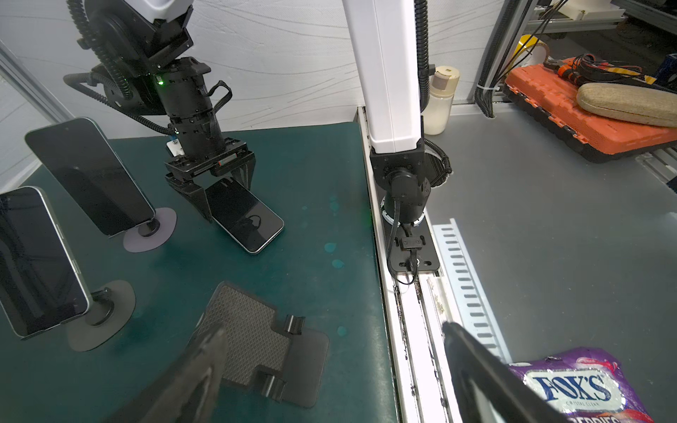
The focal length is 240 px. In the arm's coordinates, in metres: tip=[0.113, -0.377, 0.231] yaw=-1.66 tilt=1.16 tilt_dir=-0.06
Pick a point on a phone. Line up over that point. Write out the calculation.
Phone: at (71, 147)
Going straight down, the gripper lands at: (346, 387)
Error right in the image ≈ -0.332 m
Error up in the image ≈ 0.216 m
Image right, in the arm's axes = (cos(yaw), sin(yaw)) = (cos(-1.66), sin(-1.66)) = (-0.089, -0.996)
Image up, in the arm's axes = (-sin(yaw), cos(yaw)) = (0.996, -0.089)
Move = error right × image right + error up × image up = -0.332 × (-0.089, -0.996) + 0.216 × (0.996, -0.089) = (0.245, 0.311) m
Goal = tip + move = (0.113, -0.377) + (0.245, 0.311) = (0.358, -0.066) m
Distance to move = √(0.245² + 0.311²) = 0.396 m
Lined up to begin with (within 0.02 m)? 0.396 ≥ 0.02, so no
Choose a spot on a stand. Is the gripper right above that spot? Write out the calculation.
Stand: at (90, 329)
Going straight down, the gripper lands at: (346, 387)
Error right in the image ≈ -0.339 m
Error up in the image ≈ 0.059 m
Image right, in the arm's axes = (cos(yaw), sin(yaw)) = (cos(-1.66), sin(-1.66)) = (-0.089, -0.996)
Image up, in the arm's axes = (-sin(yaw), cos(yaw)) = (0.996, -0.089)
Move = error right × image right + error up × image up = -0.339 × (-0.089, -0.996) + 0.059 × (0.996, -0.089) = (0.089, 0.332) m
Goal = tip + move = (0.113, -0.377) + (0.089, 0.332) = (0.202, -0.045) m
Distance to move = √(0.089² + 0.332²) = 0.344 m
Lined up (within 0.02 m)? 0.344 ≥ 0.02, so no
